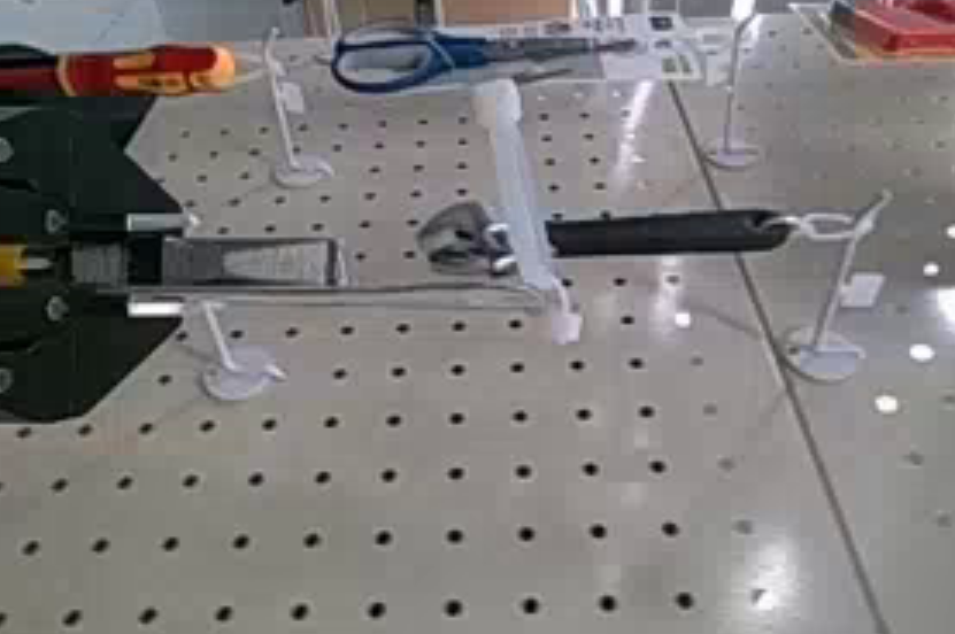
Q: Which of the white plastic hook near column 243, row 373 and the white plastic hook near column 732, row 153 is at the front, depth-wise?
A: the white plastic hook near column 243, row 373
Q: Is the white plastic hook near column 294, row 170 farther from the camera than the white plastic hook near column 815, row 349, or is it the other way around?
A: the white plastic hook near column 294, row 170
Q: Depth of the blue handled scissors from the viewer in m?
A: 0.426 m
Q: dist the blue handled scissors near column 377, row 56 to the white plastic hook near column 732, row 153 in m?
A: 0.236 m
